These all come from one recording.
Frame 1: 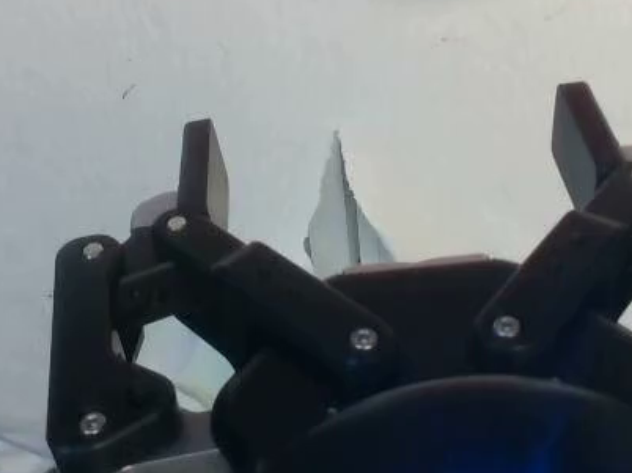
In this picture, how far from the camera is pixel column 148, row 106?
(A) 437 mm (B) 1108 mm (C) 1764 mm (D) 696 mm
D
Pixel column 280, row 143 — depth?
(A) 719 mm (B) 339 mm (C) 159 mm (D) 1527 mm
A
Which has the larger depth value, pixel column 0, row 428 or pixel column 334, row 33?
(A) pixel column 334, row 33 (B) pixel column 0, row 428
B
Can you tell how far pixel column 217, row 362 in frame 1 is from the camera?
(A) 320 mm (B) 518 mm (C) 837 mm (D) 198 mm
C
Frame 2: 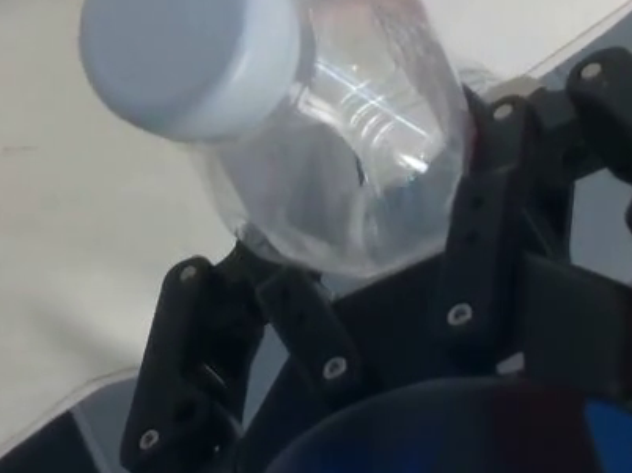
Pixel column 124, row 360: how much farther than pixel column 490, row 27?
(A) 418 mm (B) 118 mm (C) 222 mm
B
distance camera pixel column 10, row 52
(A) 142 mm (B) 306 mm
B
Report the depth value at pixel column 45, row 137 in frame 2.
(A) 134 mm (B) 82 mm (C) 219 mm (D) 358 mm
D
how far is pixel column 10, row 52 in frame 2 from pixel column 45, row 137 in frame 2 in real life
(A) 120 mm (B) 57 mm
B
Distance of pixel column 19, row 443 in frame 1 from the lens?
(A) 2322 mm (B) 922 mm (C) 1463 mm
B
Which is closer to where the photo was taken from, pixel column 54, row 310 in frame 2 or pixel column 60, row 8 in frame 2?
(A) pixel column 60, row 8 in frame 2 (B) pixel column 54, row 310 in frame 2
A
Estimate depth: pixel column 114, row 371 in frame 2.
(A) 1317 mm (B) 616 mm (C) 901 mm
B
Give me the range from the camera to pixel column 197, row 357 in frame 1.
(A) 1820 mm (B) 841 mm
B
